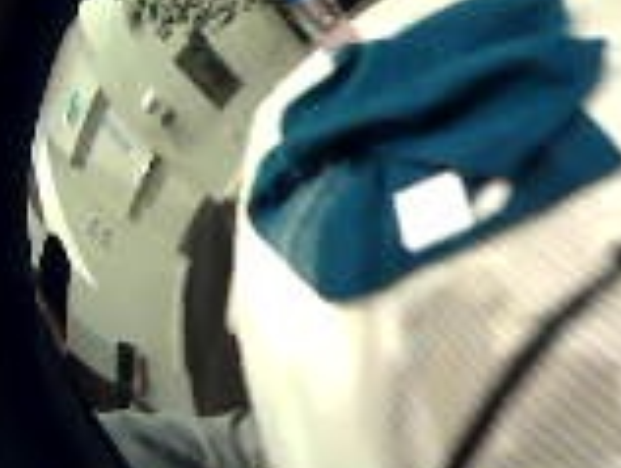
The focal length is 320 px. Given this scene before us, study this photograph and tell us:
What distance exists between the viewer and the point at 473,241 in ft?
0.524

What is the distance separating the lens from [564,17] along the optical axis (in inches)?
6.63

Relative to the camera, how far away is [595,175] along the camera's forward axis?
113mm

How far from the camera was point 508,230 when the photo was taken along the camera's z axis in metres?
0.146

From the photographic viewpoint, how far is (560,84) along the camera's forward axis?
14.6 cm
